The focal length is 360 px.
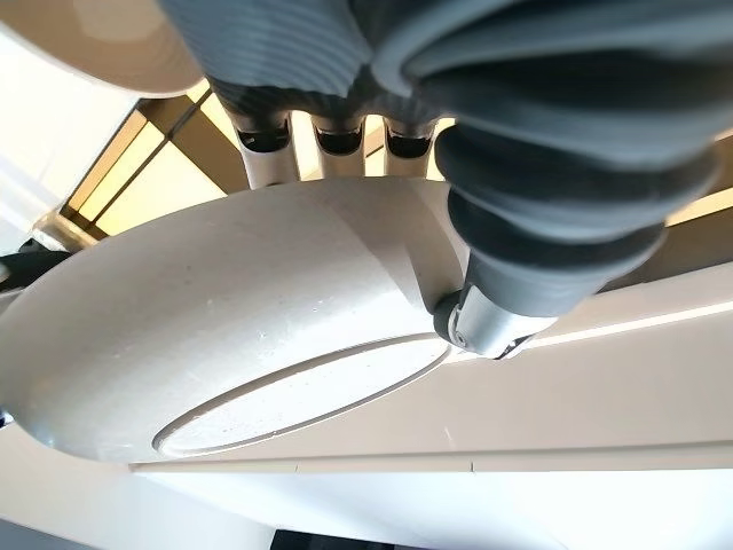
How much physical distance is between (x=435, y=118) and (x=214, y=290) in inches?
3.53

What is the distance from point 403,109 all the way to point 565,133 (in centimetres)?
7.0

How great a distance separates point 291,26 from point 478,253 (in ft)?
0.176

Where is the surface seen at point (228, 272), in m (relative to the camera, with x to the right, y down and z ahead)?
(-0.039, -0.006, 0.096)

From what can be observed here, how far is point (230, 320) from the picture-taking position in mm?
97

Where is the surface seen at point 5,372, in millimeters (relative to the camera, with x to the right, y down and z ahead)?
(-109, 23, 105)

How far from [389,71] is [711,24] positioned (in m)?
0.043

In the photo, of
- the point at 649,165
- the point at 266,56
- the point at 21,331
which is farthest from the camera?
the point at 21,331

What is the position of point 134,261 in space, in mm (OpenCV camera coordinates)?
(-65, -9, 98)

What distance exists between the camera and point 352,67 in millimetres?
72

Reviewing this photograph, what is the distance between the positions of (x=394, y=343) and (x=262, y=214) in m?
0.058

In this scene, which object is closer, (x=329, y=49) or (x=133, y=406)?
(x=329, y=49)

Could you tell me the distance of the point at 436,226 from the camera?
116 mm

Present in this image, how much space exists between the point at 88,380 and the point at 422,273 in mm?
99

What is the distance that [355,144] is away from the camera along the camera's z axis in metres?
0.147

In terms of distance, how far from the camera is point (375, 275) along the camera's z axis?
10.7 cm

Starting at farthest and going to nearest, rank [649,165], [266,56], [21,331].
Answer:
[21,331] > [266,56] > [649,165]

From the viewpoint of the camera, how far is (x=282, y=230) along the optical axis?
0.101 metres

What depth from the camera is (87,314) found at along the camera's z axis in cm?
9.6

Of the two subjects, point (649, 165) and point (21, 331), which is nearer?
point (649, 165)

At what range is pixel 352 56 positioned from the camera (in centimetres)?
6.9

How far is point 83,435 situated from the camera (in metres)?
0.108

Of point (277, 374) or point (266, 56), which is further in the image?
point (277, 374)
